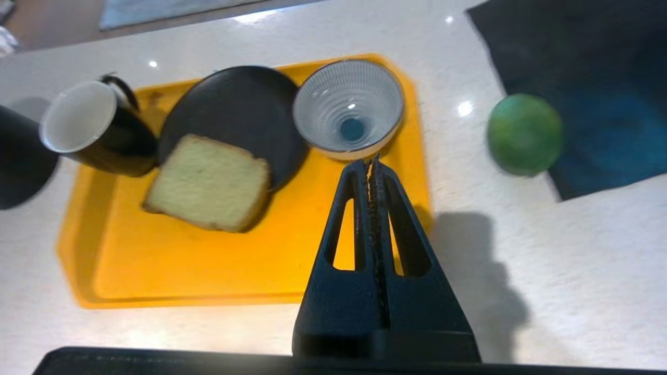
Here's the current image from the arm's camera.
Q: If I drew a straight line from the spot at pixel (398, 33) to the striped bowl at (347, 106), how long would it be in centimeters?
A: ~14 centimetres
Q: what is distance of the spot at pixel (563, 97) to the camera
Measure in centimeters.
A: ~36 centimetres
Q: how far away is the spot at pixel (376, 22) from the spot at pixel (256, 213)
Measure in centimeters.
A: ~29 centimetres
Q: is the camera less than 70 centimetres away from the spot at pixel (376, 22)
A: yes
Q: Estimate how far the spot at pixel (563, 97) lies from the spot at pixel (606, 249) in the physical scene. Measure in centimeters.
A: ~16 centimetres
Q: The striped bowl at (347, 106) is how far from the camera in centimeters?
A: ~37 centimetres
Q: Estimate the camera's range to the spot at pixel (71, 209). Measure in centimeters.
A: ~40 centimetres
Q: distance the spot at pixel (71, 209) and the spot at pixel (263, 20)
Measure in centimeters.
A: ~35 centimetres
